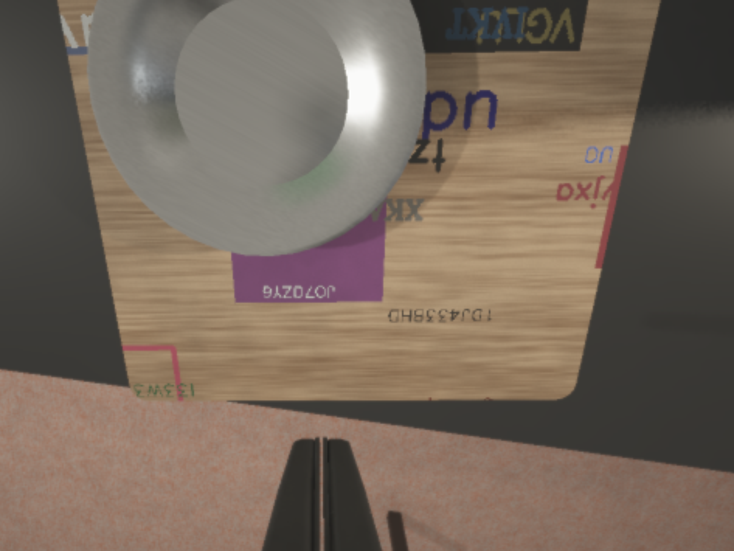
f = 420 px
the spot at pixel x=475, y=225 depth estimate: 23 centimetres
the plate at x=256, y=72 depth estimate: 19 centimetres
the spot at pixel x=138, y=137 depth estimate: 18 centimetres
